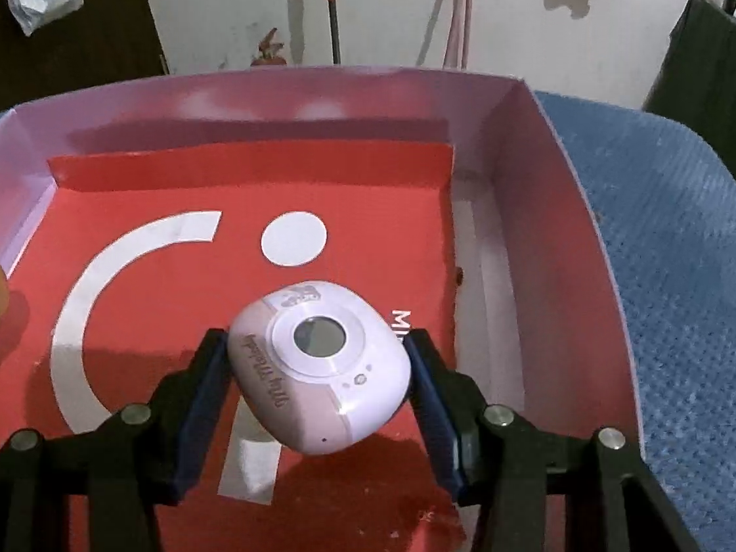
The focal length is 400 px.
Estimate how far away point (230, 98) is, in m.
0.195
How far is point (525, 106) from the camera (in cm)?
15.3
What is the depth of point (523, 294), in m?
0.151
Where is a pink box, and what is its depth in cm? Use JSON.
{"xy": [570, 187], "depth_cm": 11.6}
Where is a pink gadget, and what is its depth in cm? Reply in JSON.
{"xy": [321, 365], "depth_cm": 9.7}
